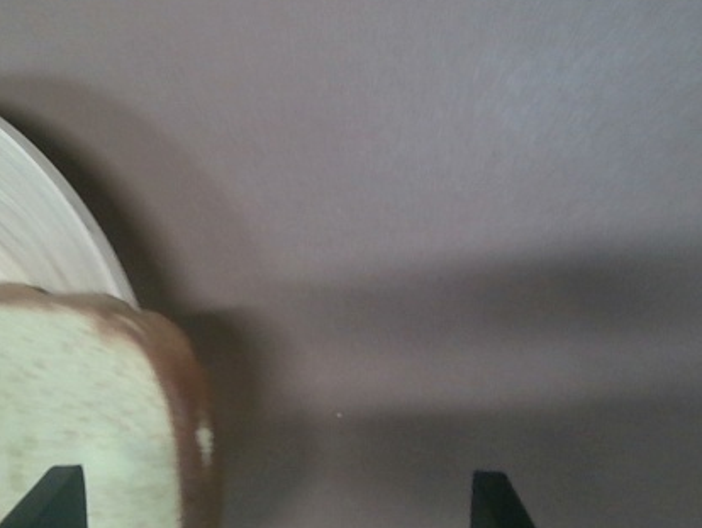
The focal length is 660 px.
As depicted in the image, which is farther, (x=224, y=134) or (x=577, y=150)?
(x=224, y=134)

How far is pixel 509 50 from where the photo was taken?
0.754ft

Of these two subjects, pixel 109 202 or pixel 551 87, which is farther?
pixel 109 202

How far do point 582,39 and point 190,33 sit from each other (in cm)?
15.1

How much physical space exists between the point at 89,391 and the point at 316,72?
14.5cm

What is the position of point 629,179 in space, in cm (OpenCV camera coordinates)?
(9.4, -2.9, 22.4)

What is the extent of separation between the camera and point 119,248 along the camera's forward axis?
0.29 meters

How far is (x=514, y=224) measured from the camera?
0.24m

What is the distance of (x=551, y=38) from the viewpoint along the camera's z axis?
8.87 inches

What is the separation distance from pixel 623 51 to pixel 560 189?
5.0cm

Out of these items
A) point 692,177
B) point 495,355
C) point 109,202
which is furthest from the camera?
point 109,202

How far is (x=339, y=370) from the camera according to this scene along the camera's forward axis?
0.26 m

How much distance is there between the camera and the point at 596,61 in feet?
0.73

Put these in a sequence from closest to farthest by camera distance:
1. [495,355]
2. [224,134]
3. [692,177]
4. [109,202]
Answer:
[692,177] < [495,355] < [224,134] < [109,202]

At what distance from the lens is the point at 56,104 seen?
288mm

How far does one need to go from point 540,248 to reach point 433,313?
46 mm

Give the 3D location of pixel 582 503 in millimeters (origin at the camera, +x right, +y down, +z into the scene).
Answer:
(84, 87, 243)

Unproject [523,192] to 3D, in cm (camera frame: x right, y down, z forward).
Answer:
(6.1, -2.5, 23.5)

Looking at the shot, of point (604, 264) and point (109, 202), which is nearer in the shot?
point (604, 264)

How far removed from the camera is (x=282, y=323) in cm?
26.9

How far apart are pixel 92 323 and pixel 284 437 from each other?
95mm

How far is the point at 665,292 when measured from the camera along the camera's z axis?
0.741ft

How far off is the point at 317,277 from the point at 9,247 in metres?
0.14
